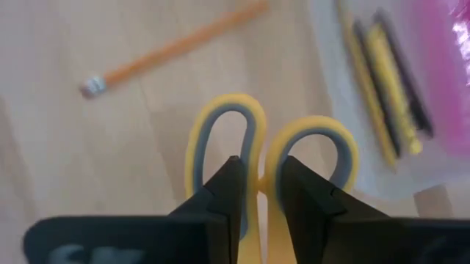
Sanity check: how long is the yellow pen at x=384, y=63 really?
I'd put the yellow pen at x=384, y=63 at 14.1 cm.

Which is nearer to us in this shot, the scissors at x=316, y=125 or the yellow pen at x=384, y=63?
The scissors is nearer.

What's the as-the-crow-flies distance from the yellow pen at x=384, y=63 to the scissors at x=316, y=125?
Straight line: 20.7 cm.

